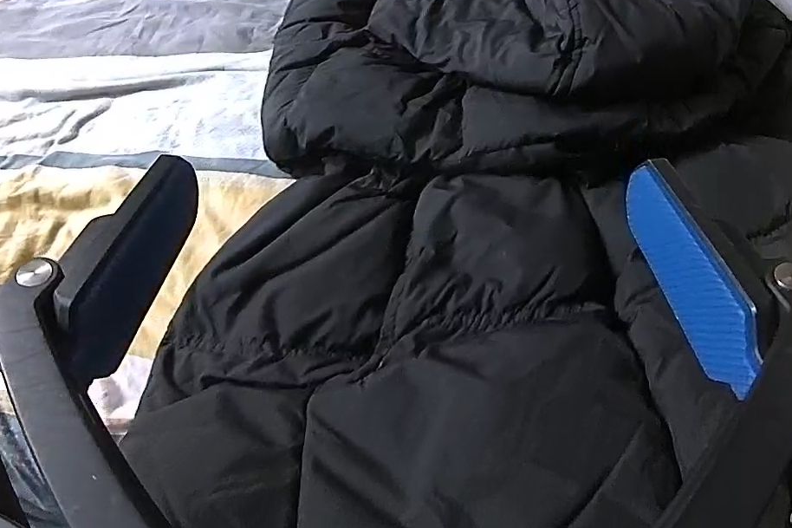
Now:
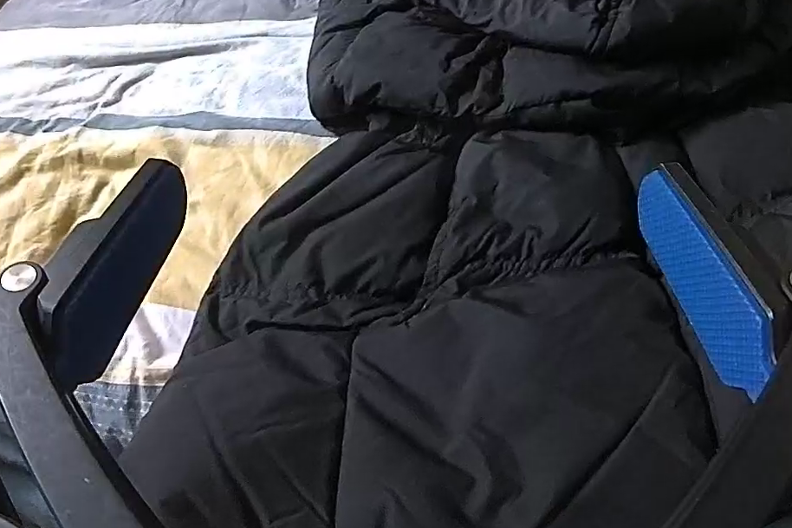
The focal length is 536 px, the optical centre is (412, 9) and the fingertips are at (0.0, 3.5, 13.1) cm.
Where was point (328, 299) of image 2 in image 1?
[284, 354]
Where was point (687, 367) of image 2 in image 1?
[655, 428]
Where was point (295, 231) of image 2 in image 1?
[248, 282]
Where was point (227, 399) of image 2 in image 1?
[182, 459]
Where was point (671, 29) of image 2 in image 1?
[638, 68]
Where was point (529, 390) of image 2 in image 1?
[489, 456]
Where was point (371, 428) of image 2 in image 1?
[328, 493]
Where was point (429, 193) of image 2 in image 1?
[386, 242]
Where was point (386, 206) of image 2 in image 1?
[342, 256]
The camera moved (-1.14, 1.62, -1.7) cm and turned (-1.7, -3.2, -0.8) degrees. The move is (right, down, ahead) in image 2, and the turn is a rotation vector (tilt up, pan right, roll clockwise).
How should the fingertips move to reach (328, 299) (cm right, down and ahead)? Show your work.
Same point in image 1: (284, 354)
Lens distortion: too large to triangulate
Depth by eye ≈ 26.6 cm
Right of the camera ≈ -4.7 cm
Down from the camera ≈ 16.2 cm
Offset = (right, down, depth) − fingertips = (-4.7, 16.2, 26.6) − (0.0, 3.5, 13.1) = (-4.7, 12.7, 13.5) cm
Between the fingers? no
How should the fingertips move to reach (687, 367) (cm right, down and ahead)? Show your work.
Same point in image 1: (655, 428)
Lens distortion: too large to triangulate
Depth by eye ≈ 16.2 cm
Right of the camera ≈ 11.3 cm
Down from the camera ≈ 14.7 cm
Offset = (right, down, depth) − fingertips = (11.3, 14.7, 16.2) − (0.0, 3.5, 13.1) = (11.3, 11.2, 3.1) cm
Between the fingers? no
